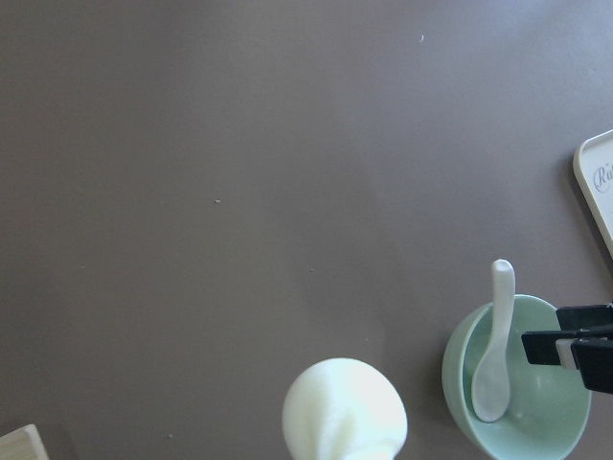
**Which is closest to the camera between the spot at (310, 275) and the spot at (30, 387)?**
the spot at (30, 387)

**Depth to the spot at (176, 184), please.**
approximately 34.9 cm

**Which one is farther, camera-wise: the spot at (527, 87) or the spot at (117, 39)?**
the spot at (527, 87)

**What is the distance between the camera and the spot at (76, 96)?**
approximately 33.7 cm

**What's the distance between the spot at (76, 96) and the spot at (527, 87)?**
approximately 46.0 cm

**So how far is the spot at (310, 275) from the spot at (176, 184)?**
approximately 13.0 cm

